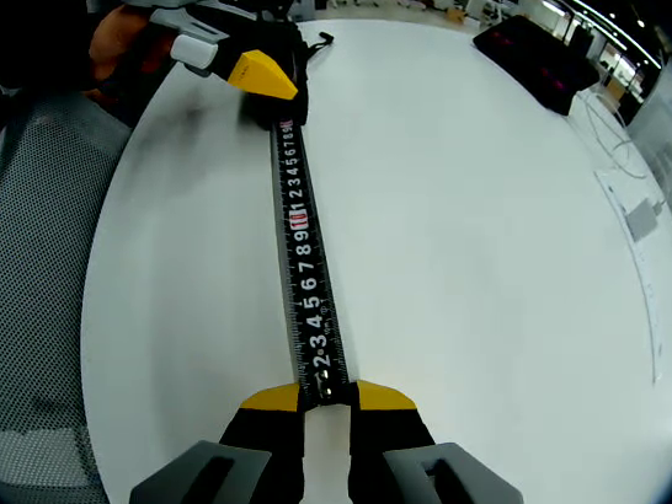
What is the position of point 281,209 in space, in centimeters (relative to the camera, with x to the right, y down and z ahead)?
(-3.2, -2.5, 14.8)

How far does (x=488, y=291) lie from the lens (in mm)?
145

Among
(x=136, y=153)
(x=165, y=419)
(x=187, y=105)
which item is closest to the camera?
(x=165, y=419)

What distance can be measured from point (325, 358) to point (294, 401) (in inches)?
1.10

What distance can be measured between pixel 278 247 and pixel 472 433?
0.162 m

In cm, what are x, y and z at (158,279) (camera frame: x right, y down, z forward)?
(-12.0, 1.9, 14.7)

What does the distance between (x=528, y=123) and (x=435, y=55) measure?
0.167 m

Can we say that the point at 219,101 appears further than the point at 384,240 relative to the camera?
Yes

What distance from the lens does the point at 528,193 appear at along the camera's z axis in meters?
0.179

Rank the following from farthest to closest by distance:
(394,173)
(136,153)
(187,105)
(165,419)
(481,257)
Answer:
1. (187,105)
2. (136,153)
3. (394,173)
4. (481,257)
5. (165,419)

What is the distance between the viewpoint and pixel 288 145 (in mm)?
173

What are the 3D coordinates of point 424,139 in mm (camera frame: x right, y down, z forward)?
(75, -95, 197)

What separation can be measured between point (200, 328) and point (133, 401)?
0.078 metres

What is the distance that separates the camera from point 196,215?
0.548 feet

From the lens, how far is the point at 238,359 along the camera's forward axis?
129 mm

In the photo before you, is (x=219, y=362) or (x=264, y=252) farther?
(x=264, y=252)

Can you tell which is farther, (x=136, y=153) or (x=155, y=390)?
(x=136, y=153)

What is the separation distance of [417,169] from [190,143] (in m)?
0.203

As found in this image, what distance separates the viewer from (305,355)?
110 millimetres

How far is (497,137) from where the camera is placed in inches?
8.13

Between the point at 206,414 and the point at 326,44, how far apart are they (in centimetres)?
42.2

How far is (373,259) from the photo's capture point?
15.3cm

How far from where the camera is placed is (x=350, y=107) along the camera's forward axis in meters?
0.213
